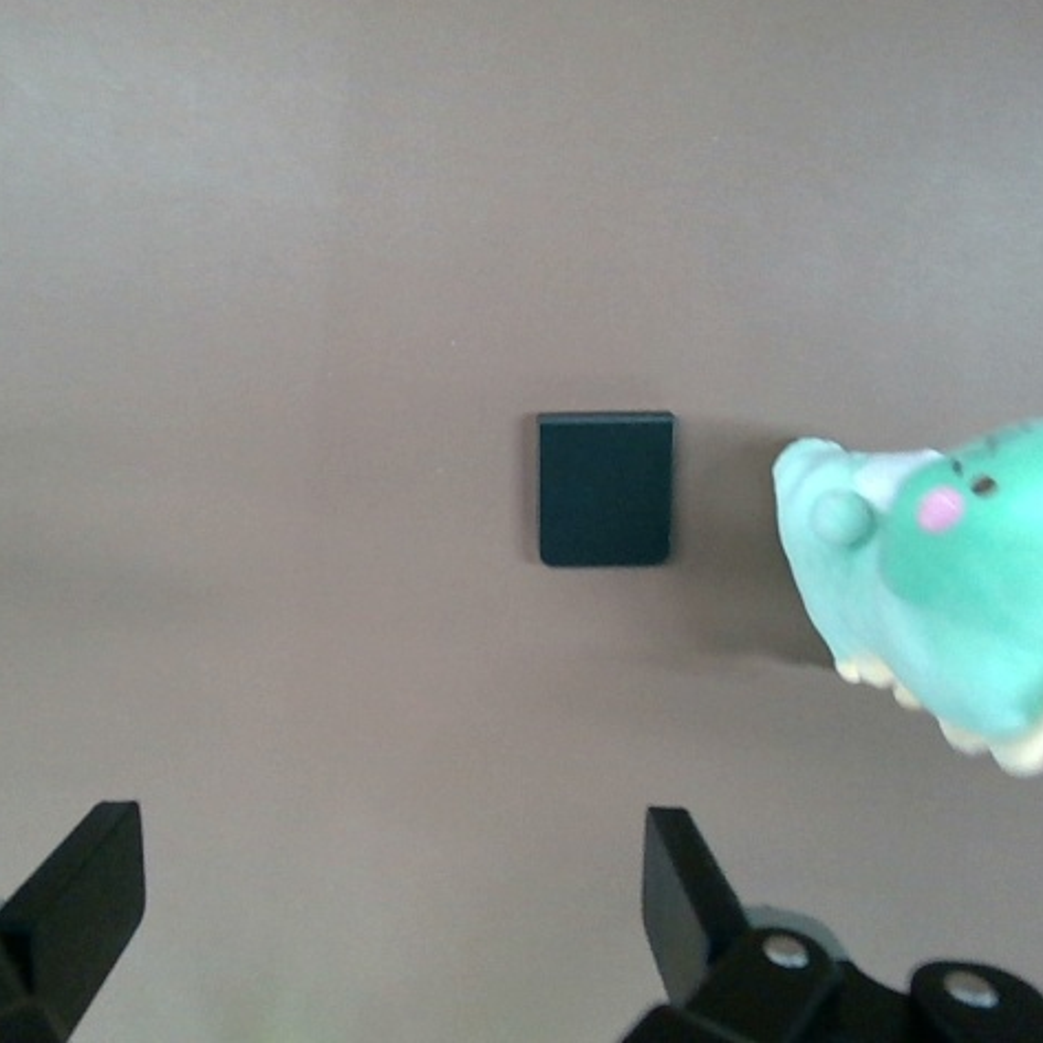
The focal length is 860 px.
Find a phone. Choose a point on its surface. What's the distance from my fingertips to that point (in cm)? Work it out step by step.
Where the fingertips would meet: pixel (401, 827), depth ~ 16.4 cm
Phone: pixel (605, 490), depth ~ 46.5 cm
Ahead = object depth - fingertip depth = 46.5 - 16.4 = 30.1 cm
Right of the fingertips ~ 9.1 cm
Down from the fingertips ~ -7.4 cm
Straight-line distance = sqrt(ahead**2 + right**2 + down**2) = sqrt(30.1**2 + 9.1**2 + (-7.4)**2) = 32.3 cm
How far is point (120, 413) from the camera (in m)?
0.472
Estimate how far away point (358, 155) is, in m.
0.434
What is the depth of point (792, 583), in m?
0.476
